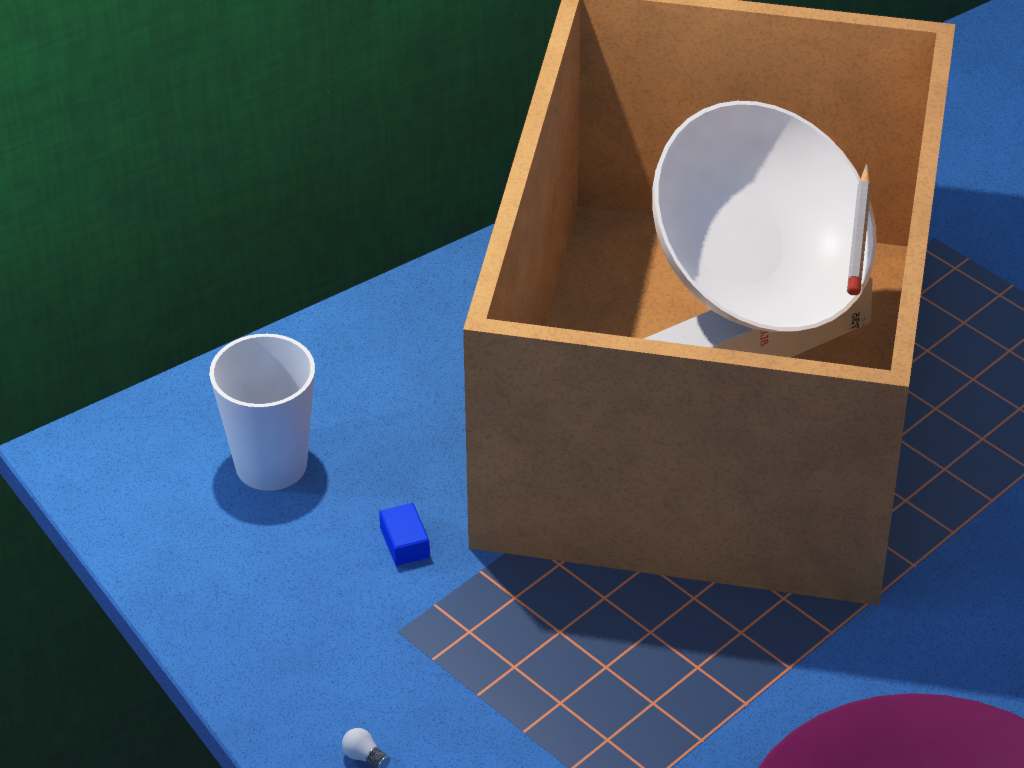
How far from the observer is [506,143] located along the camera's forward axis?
7.976 ft

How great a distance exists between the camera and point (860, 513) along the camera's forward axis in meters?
1.913

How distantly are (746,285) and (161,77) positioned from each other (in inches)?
19.16

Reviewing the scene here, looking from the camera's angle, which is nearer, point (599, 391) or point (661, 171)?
point (599, 391)

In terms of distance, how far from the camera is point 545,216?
2.097 metres

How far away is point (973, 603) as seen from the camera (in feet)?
6.484

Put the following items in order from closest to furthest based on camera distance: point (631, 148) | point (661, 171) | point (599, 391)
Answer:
point (599, 391)
point (661, 171)
point (631, 148)

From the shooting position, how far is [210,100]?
219.6cm

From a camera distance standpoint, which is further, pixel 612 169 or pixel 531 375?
pixel 612 169

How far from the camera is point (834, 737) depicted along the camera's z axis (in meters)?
1.868

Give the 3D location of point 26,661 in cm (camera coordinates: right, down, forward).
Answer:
(-43.5, 24.9, 247.4)

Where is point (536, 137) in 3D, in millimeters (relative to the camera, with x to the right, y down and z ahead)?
(18, -179, 2007)

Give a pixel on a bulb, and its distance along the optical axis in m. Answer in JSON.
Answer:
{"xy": [364, 748], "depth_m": 1.864}

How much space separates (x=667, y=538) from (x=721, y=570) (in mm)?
48

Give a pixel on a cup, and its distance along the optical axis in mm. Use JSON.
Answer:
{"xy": [265, 407], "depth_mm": 1982}

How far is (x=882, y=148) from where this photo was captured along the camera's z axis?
7.154ft

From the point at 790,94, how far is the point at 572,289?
0.763 feet

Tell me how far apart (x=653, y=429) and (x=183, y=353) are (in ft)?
1.955

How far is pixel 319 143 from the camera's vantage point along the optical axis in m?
2.296
